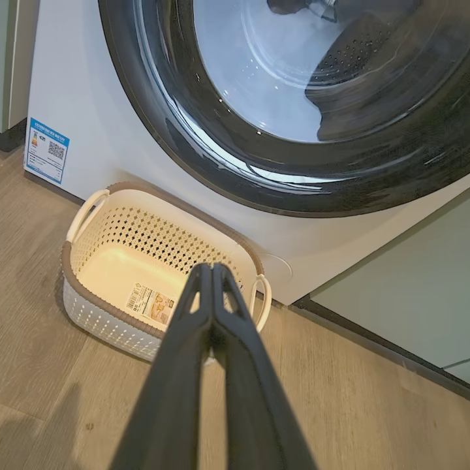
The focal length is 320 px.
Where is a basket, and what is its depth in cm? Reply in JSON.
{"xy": [140, 237], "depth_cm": 58.6}
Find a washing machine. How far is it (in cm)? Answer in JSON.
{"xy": [314, 115], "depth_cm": 40.0}
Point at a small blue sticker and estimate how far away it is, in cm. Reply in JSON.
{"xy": [47, 142], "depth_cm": 52.6}
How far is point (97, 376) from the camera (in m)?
0.460
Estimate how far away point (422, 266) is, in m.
0.526
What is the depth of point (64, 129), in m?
0.498
